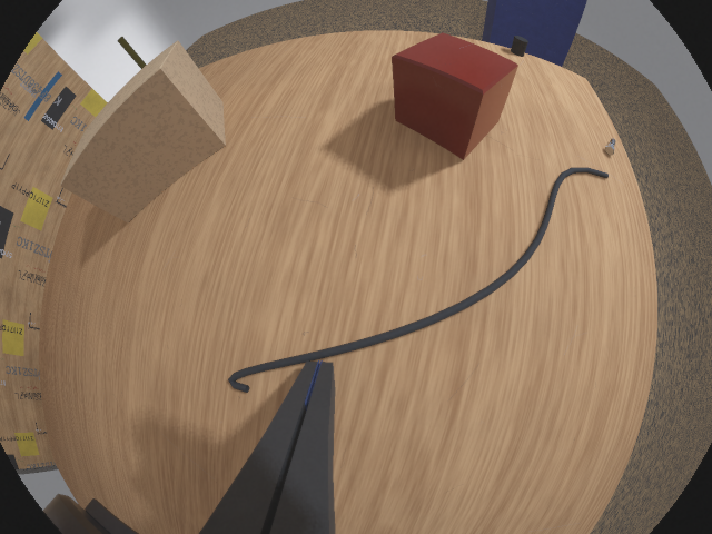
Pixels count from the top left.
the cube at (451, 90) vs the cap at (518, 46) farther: The cap
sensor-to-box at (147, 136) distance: 5 in
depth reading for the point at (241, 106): 7 in
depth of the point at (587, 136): 5 in
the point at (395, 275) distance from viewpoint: 5 in
